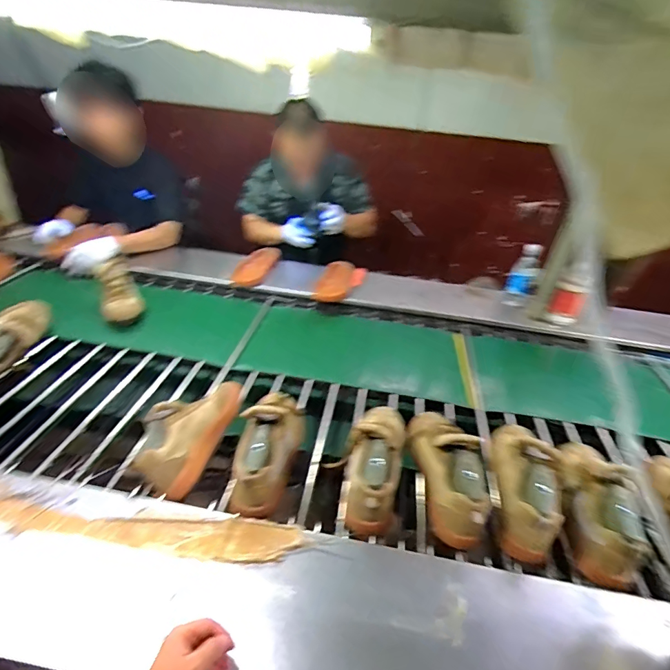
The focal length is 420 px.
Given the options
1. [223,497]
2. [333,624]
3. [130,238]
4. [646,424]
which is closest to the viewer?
[333,624]

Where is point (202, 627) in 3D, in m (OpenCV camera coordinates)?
(-0.157, 0.347, 0.490)

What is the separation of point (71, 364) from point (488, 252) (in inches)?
83.42

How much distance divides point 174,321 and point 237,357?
217 millimetres

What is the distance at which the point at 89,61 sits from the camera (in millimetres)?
1164

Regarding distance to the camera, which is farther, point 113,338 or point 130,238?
point 130,238

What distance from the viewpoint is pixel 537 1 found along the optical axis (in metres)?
0.227

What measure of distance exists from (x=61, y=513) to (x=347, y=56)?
1334 millimetres

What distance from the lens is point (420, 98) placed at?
1.260 meters

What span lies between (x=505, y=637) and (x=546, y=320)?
3.248 feet

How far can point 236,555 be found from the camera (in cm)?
63.0

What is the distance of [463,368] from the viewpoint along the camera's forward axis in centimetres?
118.1

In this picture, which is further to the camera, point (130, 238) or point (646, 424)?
point (130, 238)

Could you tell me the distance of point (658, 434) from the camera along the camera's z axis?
3.350 feet

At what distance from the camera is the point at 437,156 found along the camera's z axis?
2150mm

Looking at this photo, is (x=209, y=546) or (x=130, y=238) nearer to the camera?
(x=209, y=546)

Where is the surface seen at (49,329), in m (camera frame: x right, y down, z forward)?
(-0.790, -0.014, 1.138)

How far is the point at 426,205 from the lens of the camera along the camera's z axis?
231.1 centimetres

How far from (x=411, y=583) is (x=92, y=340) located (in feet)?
3.339

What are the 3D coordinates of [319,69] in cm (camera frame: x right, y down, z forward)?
(-4.4, -73.6, 116.8)

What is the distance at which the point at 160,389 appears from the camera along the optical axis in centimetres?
101.9

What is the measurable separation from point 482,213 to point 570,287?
45.94 inches

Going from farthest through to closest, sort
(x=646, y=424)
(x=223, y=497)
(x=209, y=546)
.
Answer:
(x=646, y=424) → (x=223, y=497) → (x=209, y=546)
